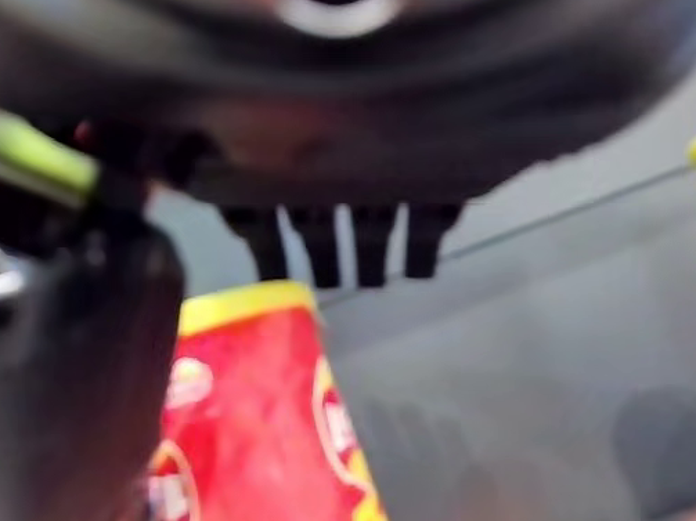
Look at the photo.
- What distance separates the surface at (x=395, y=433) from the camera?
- 0.298 m
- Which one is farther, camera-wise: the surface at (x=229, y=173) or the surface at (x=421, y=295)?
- The surface at (x=421, y=295)
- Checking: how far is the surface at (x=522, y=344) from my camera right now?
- 0.294 m
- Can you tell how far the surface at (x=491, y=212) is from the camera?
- 0.314 m
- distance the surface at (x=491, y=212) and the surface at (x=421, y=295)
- 0.083 m
